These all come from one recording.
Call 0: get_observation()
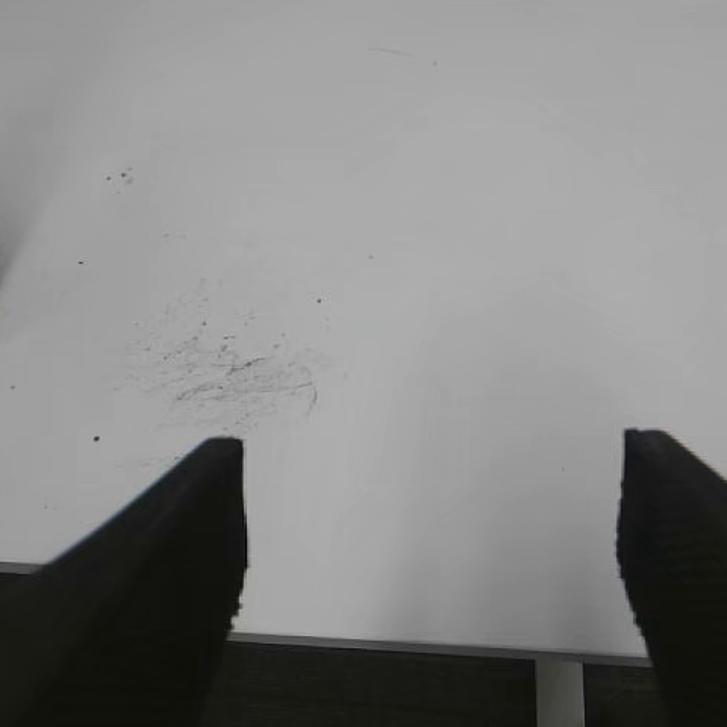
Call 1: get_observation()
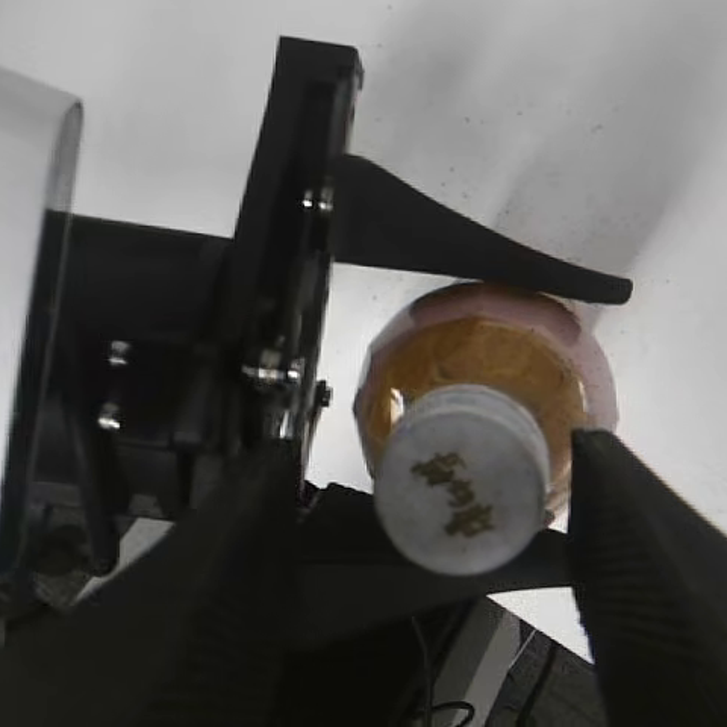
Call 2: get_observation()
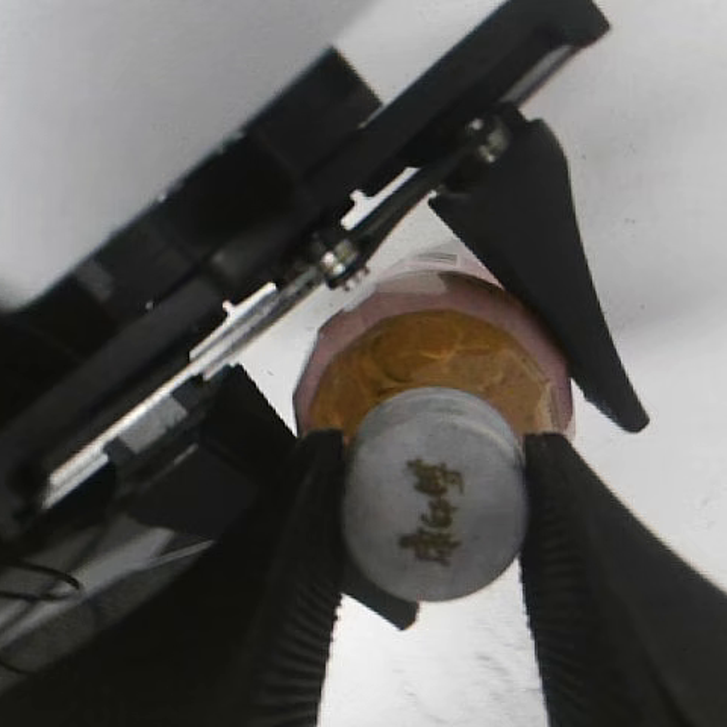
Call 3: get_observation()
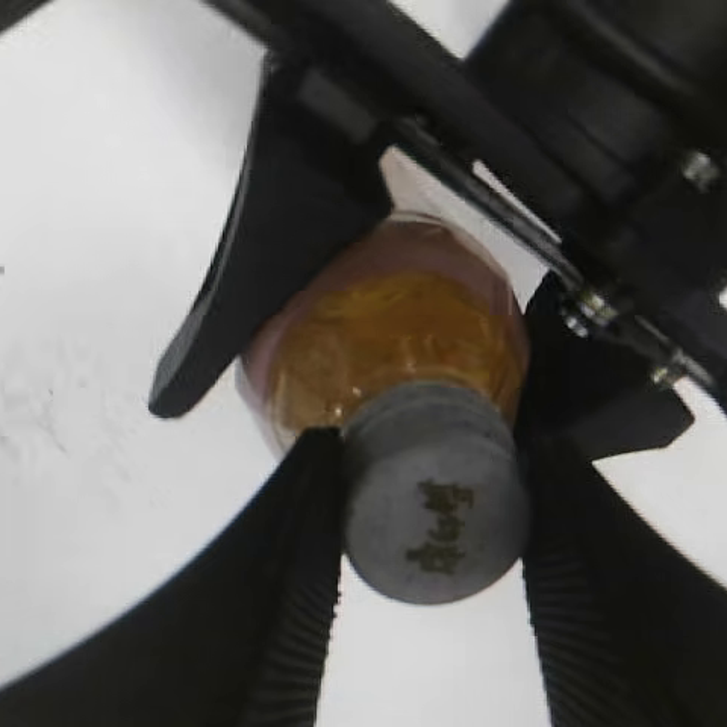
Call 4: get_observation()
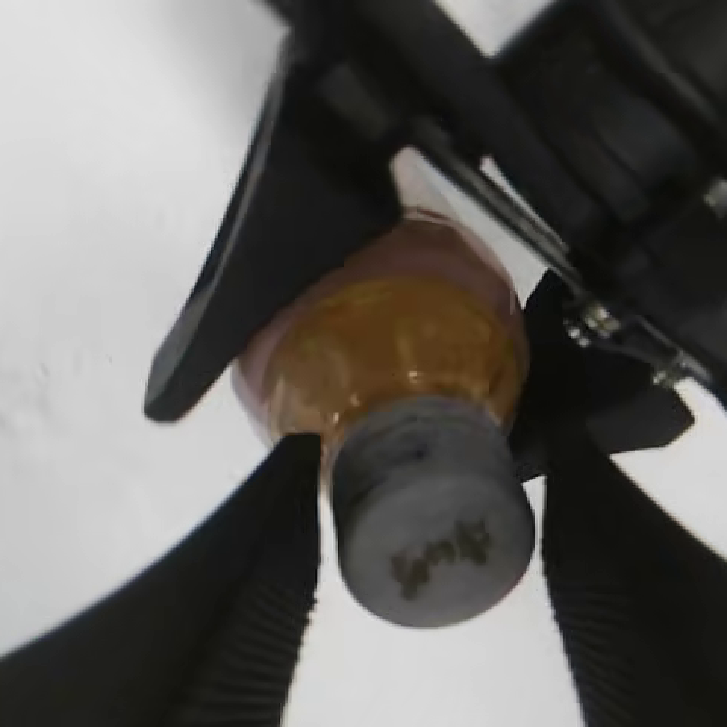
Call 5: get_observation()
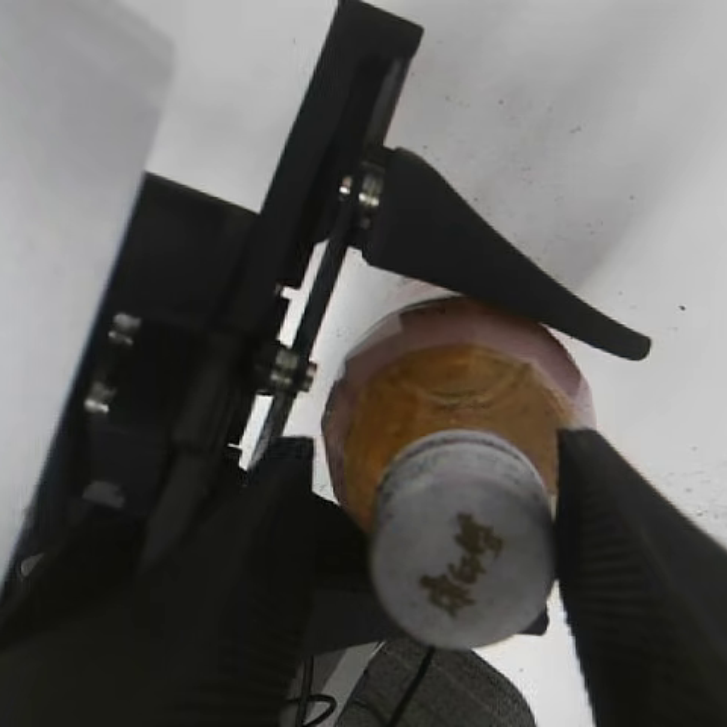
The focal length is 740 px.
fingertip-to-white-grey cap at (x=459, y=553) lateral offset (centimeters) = 0.3 to the right
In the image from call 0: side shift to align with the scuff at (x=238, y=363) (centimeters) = 10.3 to the left
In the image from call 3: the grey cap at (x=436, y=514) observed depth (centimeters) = 10.3
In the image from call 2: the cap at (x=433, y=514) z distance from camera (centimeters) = 10.6
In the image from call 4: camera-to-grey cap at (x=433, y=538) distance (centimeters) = 10.3
